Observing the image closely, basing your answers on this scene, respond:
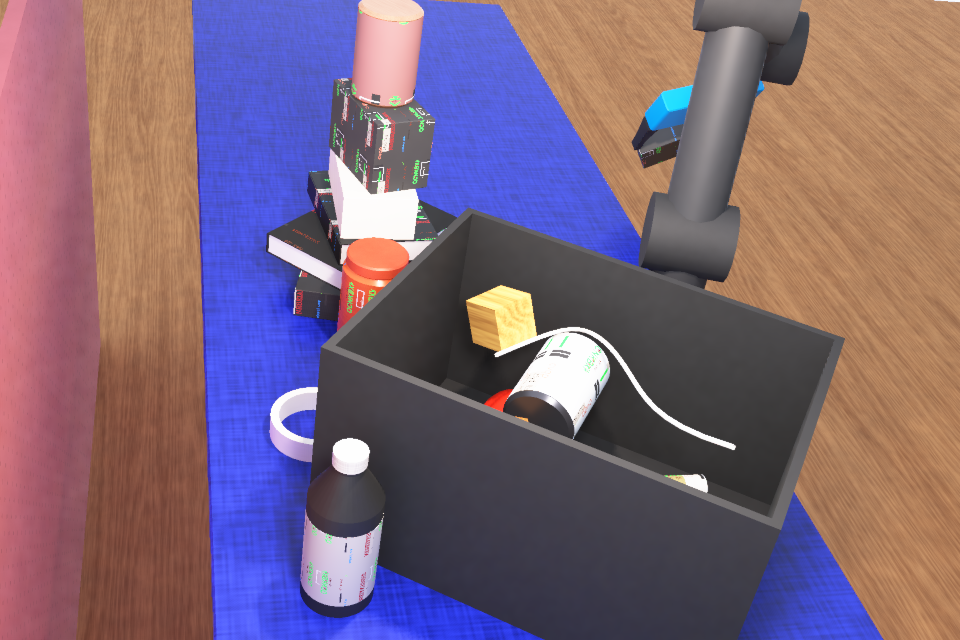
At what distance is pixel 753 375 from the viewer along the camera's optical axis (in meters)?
1.162

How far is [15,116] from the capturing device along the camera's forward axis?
1300 millimetres

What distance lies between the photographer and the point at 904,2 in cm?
582.3

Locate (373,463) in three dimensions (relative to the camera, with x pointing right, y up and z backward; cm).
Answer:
(-9.4, -12.6, -102.4)

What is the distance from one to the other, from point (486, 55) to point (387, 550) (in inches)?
51.10

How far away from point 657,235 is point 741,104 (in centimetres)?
16.4

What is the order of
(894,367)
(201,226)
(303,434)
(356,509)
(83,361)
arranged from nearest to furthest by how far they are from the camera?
1. (356,509)
2. (303,434)
3. (201,226)
4. (83,361)
5. (894,367)

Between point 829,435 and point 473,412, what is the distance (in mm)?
2037

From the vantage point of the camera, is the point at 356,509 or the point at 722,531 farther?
the point at 356,509

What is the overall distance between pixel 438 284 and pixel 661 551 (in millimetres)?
385

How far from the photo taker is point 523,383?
1117 mm

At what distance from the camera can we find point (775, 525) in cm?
88.0

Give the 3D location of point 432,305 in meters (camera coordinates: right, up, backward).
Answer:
(-0.049, 0.015, -1.192)

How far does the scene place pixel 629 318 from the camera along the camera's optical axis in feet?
3.906

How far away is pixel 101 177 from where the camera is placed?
330.3 centimetres

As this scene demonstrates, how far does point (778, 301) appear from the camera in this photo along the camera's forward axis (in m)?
3.268

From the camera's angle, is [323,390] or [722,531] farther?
[323,390]

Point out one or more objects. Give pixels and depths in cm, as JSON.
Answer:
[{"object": "block", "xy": [501, 318], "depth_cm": 113.4}]
